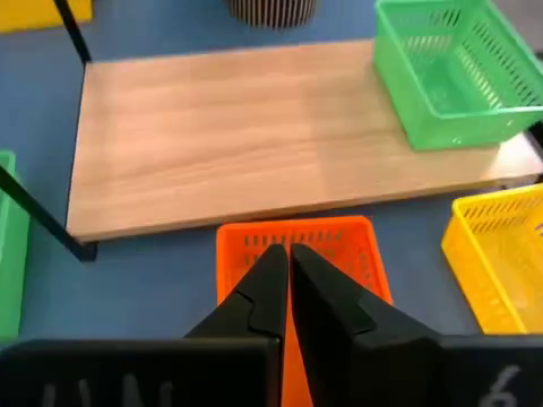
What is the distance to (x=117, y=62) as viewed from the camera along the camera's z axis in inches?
14.97

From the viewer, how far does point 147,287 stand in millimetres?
303

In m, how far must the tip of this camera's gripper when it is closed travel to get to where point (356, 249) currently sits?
0.187

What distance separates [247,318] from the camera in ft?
0.210

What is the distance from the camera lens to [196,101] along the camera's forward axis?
354 mm

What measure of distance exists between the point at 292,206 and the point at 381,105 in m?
0.149

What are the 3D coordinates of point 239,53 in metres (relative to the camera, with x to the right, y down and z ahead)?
(-0.035, -0.161, 0.393)

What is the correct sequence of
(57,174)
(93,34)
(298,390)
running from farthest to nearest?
(93,34)
(57,174)
(298,390)

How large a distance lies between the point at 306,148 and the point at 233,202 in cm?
8.5

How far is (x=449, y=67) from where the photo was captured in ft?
1.317

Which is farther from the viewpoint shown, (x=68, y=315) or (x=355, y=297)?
(x=68, y=315)

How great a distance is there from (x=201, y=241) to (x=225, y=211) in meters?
0.050

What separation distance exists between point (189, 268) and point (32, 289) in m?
0.129

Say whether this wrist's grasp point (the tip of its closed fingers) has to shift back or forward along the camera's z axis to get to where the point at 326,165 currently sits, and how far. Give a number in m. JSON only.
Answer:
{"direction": "forward", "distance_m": 0.210}

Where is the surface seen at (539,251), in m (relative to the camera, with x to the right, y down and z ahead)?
(0.237, 0.043, 0.329)

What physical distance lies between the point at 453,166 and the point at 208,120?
0.221 metres

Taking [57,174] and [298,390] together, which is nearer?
[298,390]

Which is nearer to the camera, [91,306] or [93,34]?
[91,306]

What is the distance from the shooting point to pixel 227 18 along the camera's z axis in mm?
504

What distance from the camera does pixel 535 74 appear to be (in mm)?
312

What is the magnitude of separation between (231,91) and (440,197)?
0.228 m

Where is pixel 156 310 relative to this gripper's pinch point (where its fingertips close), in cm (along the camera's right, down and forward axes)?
(-10.0, 6.8, 18.4)

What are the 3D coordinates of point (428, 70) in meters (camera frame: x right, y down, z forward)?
(0.173, -0.147, 0.410)

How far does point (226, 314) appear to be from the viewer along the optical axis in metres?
0.065

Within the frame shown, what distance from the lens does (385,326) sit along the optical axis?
63mm

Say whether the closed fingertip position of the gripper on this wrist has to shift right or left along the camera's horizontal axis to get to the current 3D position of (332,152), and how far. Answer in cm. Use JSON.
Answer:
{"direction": "right", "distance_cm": 4.6}

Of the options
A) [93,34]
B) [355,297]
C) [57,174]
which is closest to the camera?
[355,297]
